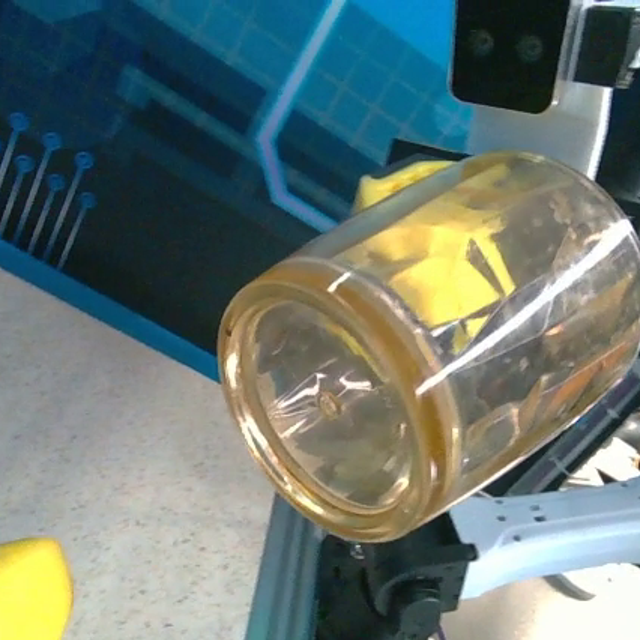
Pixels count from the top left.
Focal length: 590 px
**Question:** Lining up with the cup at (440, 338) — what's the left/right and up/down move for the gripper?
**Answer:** right: 13mm and up: 32mm

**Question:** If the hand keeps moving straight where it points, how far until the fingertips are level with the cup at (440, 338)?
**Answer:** 21mm

